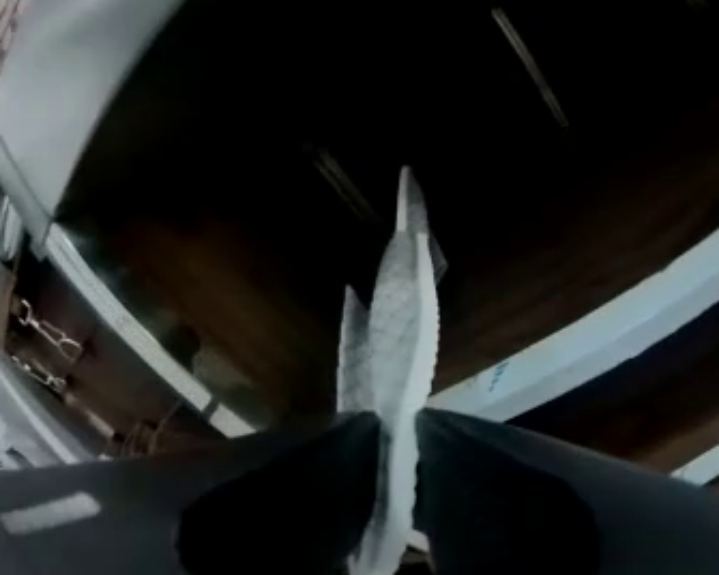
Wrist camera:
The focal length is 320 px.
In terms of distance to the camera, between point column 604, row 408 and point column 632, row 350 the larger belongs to point column 604, row 408.
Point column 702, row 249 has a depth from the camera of 127 millimetres.
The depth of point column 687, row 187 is 160 millimetres.
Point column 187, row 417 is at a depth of 230 millimetres.
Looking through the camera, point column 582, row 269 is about 197 millimetres away.
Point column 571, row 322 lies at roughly 174 millimetres from the camera.
